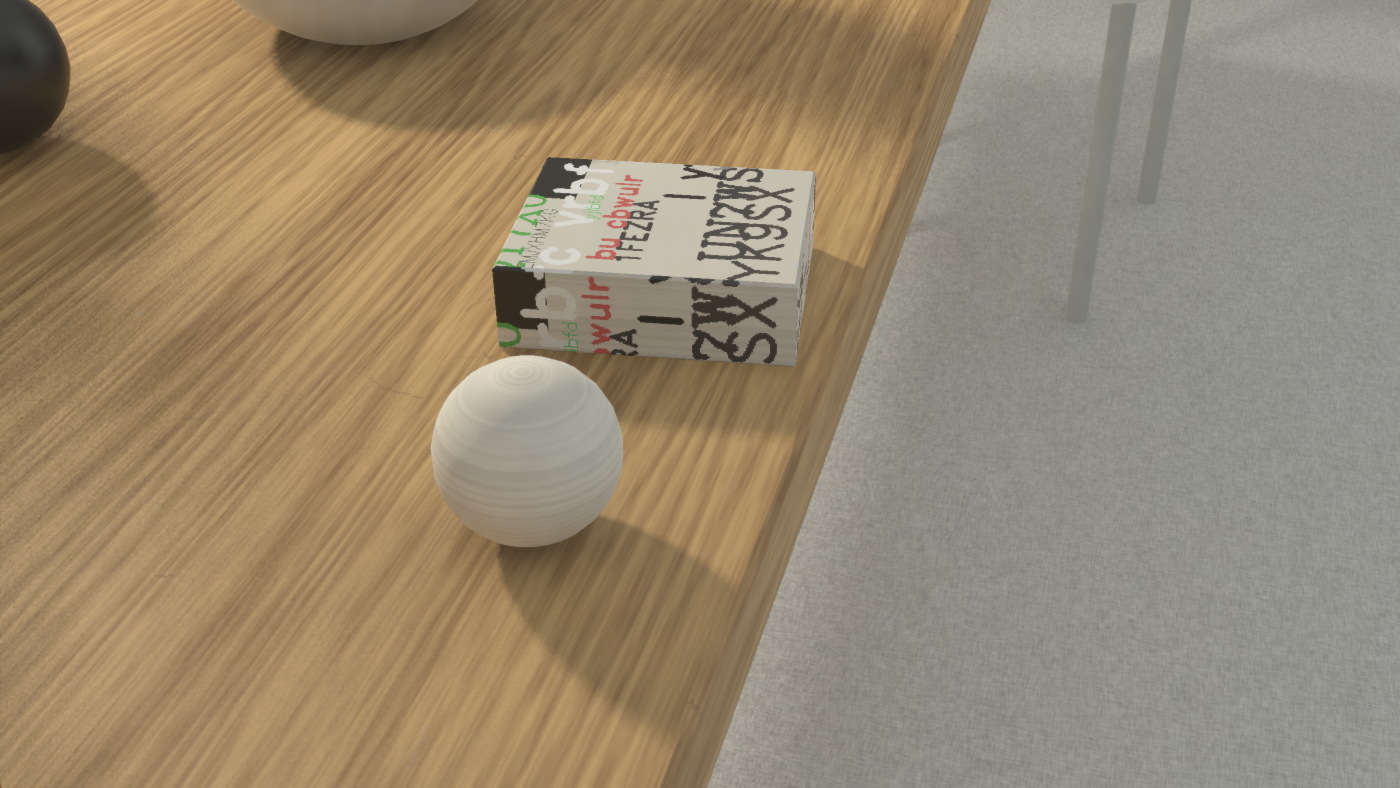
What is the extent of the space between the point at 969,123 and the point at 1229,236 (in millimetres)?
505

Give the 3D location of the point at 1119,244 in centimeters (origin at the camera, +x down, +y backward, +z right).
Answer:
(-21.3, -221.4, 59.8)

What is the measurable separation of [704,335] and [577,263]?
0.039m

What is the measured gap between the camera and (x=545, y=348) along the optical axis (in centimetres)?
42.2

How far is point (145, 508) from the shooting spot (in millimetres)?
367

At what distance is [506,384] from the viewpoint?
0.333 m

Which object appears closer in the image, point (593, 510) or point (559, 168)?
point (593, 510)

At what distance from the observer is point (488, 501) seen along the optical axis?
331 millimetres

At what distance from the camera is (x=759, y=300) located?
0.405m

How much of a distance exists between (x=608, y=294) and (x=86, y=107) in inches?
10.20

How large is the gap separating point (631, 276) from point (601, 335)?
0.067 feet

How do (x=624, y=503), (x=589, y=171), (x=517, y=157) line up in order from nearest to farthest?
(x=624, y=503) → (x=589, y=171) → (x=517, y=157)

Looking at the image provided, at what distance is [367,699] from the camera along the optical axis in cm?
31.5

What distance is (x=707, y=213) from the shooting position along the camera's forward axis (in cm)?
43.5

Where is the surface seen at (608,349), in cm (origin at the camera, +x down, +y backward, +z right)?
(-1.2, -42.0, -2.5)

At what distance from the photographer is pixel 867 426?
1845 millimetres

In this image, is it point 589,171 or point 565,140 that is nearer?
point 589,171
